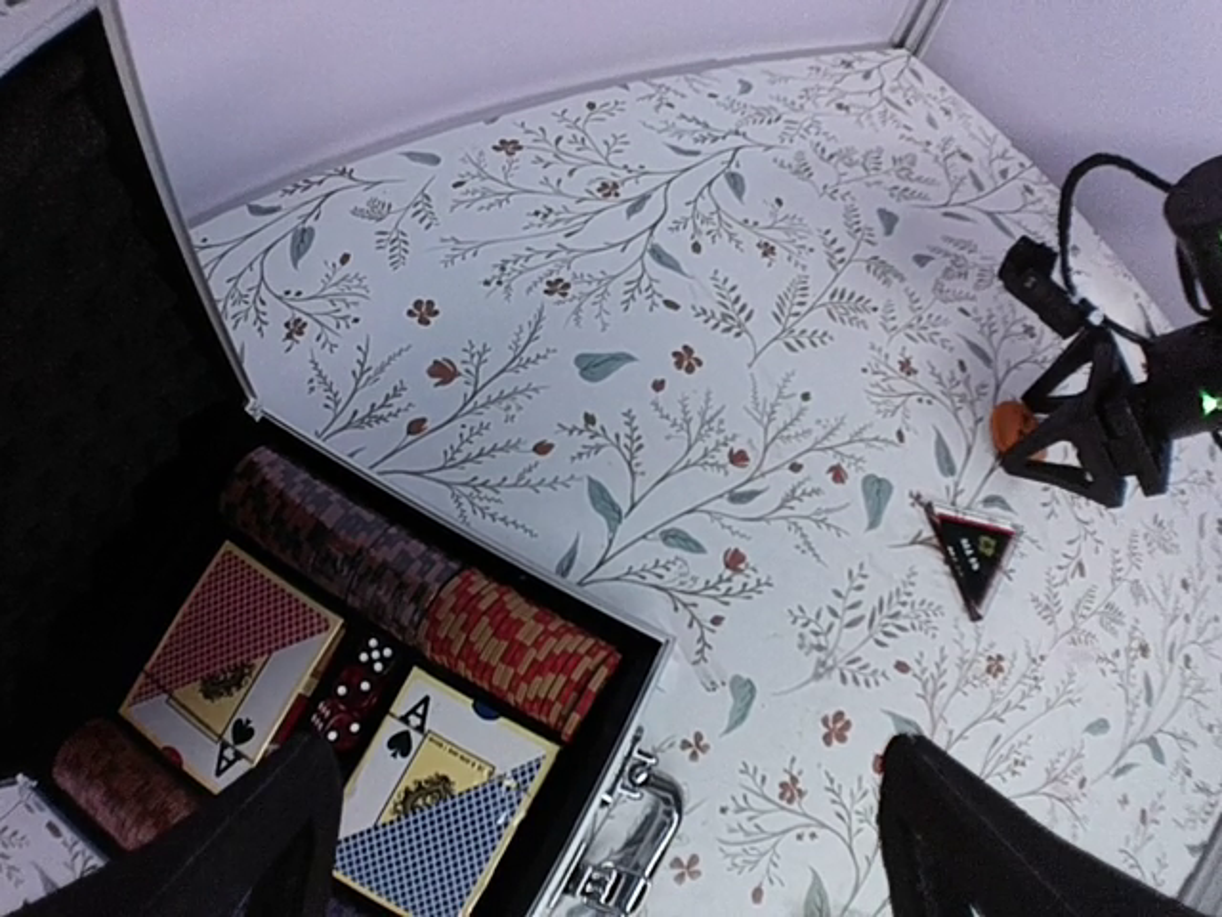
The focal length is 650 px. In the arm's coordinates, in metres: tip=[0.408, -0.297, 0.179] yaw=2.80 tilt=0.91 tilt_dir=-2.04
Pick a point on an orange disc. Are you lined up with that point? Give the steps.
Orange disc: pixel (1012, 421)
Where the gripper would land, going straight down: (545, 761)
Offset right in the image ≈ 0.289 m
Offset up in the image ≈ 0.180 m
Image right, in the arm's axes = (cos(yaw), sin(yaw)) = (cos(2.80), sin(2.80)) = (-0.942, 0.335)
Image up, in the arm's axes = (-sin(yaw), cos(yaw)) = (-0.335, -0.942)
Move = offset right · image right + offset up · image up = 0.289 · (-0.942, 0.335) + 0.180 · (-0.335, -0.942) = (-0.333, -0.073) m
Goal = tip + move = (0.408, -0.297) + (-0.333, -0.073) = (0.075, -0.370) m
Length of the move = √((-0.333)² + (-0.073)²) = 0.341 m
Lined up (within 0.02 m)? 0.341 ≥ 0.02, so no
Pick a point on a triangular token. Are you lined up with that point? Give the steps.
Triangular token: pixel (974, 543)
Where the gripper would land, going straight down: (545, 761)
Offset right in the image ≈ 0.231 m
Offset up in the image ≈ 0.099 m
Image right, in the arm's axes = (cos(yaw), sin(yaw)) = (cos(2.80), sin(2.80)) = (-0.942, 0.335)
Image up, in the arm's axes = (-sin(yaw), cos(yaw)) = (-0.335, -0.942)
Move = offset right · image right + offset up · image up = 0.231 · (-0.942, 0.335) + 0.099 · (-0.335, -0.942) = (-0.251, -0.016) m
Goal = tip + move = (0.408, -0.297) + (-0.251, -0.016) = (0.157, -0.313) m
Length of the move = √((-0.251)² + (-0.016)²) = 0.252 m
Lined up (within 0.02 m)? 0.252 ≥ 0.02, so no
